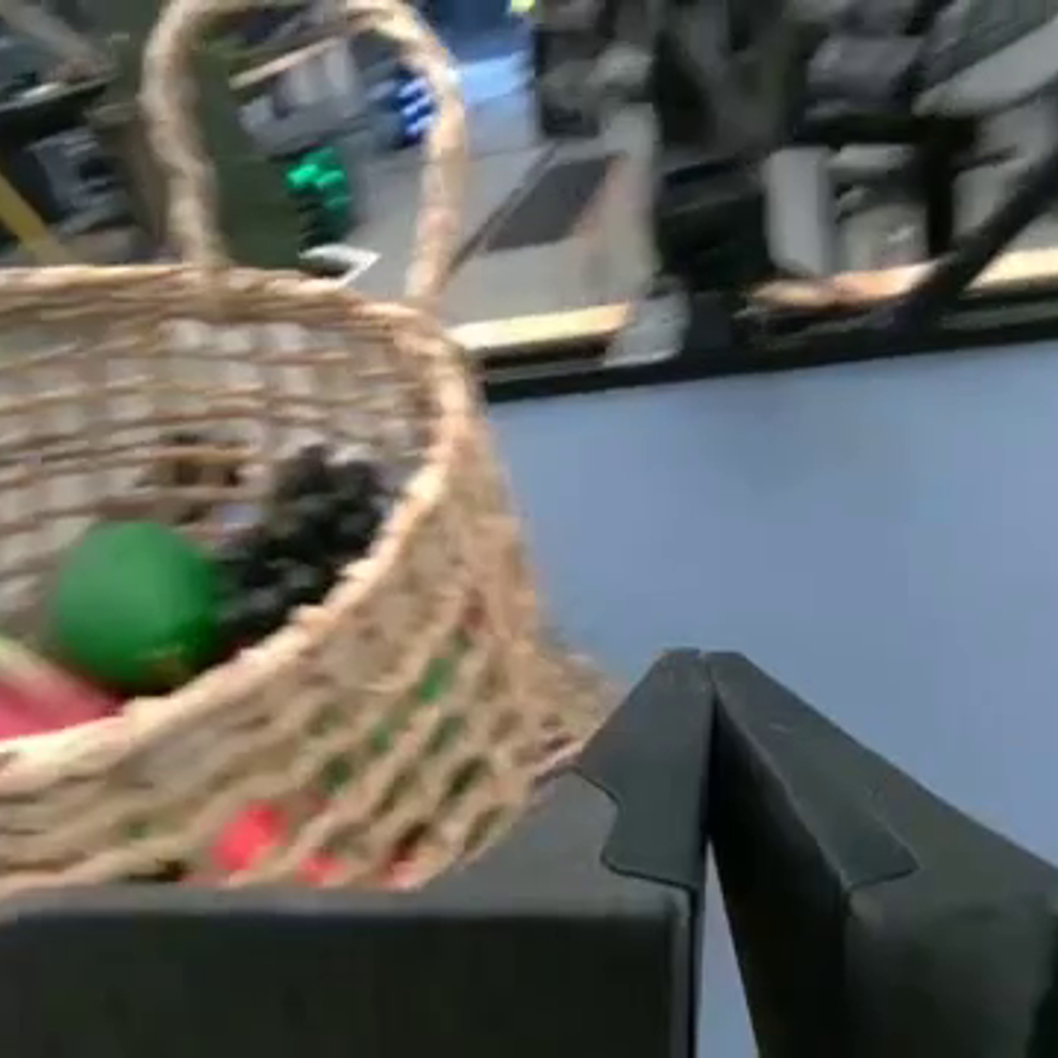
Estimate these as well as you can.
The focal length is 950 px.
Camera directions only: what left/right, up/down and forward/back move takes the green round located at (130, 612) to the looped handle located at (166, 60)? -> 2.4cm to the right, 19.2cm up, 2.6cm back
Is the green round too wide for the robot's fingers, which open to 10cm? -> no
